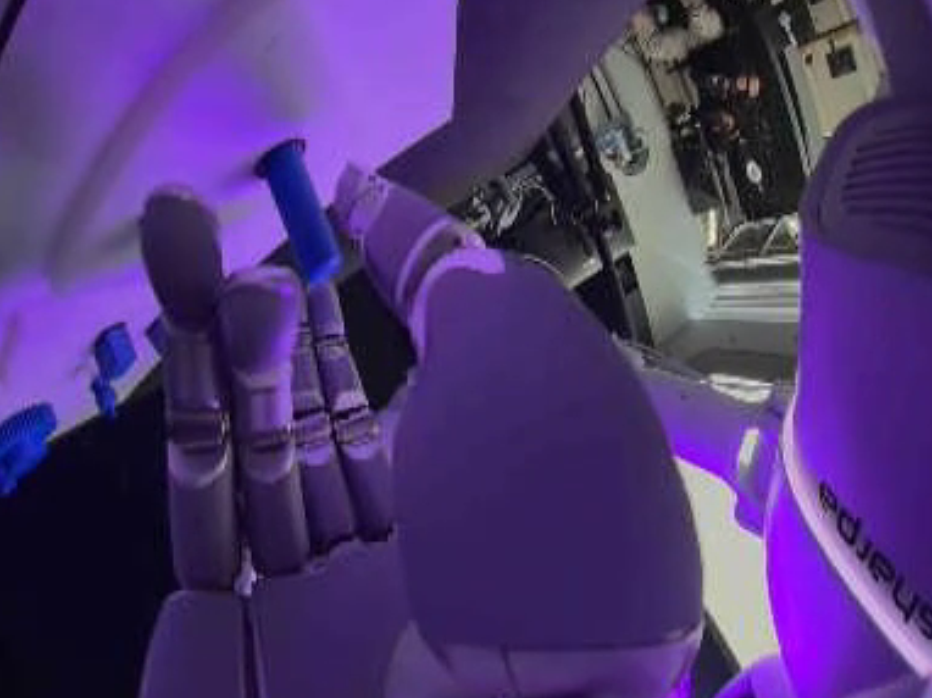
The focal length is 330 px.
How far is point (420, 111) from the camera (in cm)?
17.1
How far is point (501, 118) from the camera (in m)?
0.270
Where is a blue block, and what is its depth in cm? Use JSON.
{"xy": [311, 235], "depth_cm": 11.3}
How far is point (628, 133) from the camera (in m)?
1.168
